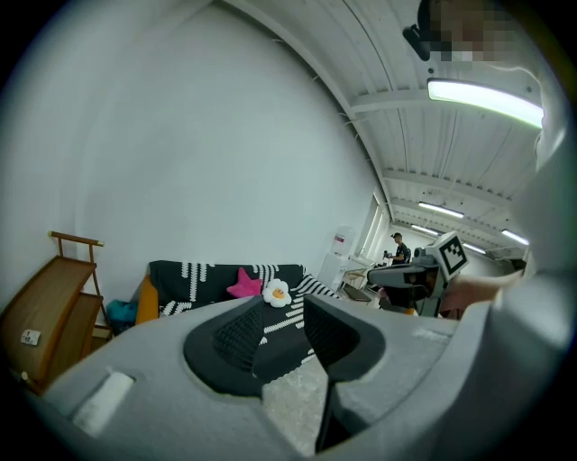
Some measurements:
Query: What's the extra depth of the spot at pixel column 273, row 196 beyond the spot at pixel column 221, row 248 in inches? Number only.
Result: 7.8
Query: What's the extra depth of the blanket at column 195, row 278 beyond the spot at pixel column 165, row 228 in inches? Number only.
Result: 5.2
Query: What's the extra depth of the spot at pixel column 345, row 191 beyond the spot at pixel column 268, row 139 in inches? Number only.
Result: 40.3
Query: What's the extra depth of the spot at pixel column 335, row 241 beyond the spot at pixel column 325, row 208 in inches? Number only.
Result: 13.5
